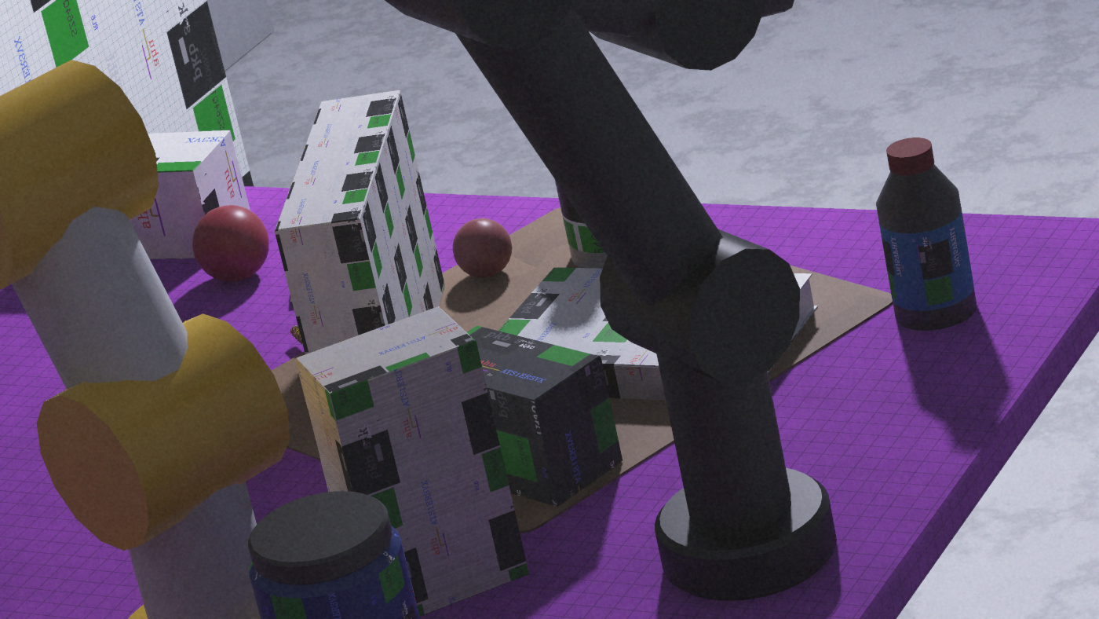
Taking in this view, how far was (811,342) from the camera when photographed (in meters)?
2.480

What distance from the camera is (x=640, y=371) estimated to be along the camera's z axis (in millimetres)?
2443

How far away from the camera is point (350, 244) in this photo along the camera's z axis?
7.966 ft

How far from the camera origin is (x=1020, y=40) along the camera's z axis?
15.637ft

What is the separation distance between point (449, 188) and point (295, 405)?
2163 mm

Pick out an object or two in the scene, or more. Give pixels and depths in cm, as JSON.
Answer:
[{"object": "bottle", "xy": [924, 240], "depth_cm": 243.6}, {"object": "ball", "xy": [231, 243], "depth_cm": 271.6}]

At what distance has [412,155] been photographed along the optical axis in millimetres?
2617

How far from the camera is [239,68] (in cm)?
521.2

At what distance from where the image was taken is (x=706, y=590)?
2203 millimetres

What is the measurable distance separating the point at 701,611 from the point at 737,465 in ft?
0.299

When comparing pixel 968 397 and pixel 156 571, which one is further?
pixel 968 397

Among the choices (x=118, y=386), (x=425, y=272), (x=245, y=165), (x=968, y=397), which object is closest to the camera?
(x=118, y=386)

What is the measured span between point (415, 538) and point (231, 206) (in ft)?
1.853

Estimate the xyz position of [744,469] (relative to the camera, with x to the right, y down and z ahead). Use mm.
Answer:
(115, 94, 2186)

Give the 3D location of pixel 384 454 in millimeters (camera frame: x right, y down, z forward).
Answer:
(-99, 86, 2209)

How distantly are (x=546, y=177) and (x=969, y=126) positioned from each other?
1.753ft

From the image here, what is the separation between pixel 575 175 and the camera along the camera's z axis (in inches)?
81.67

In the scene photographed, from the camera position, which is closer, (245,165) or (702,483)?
(702,483)
